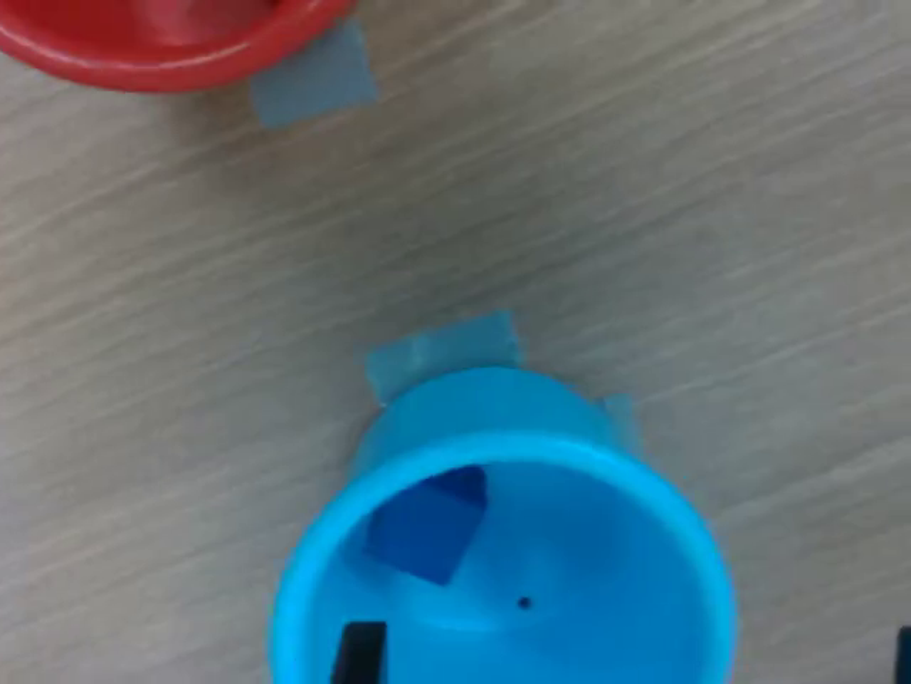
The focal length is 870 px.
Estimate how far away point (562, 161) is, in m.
0.23
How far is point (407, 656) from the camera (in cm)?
24.6
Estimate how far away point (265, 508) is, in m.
0.26
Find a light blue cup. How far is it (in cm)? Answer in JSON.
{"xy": [590, 580], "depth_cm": 25.6}
